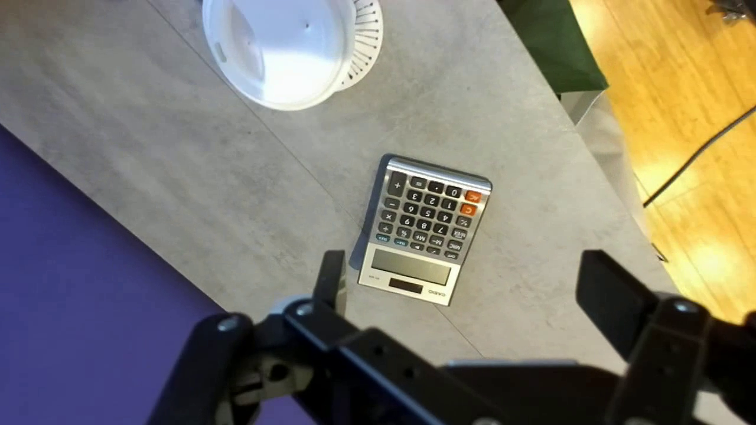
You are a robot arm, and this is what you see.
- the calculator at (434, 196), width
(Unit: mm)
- 97 mm
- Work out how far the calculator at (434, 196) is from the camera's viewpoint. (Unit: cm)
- 40.4 cm
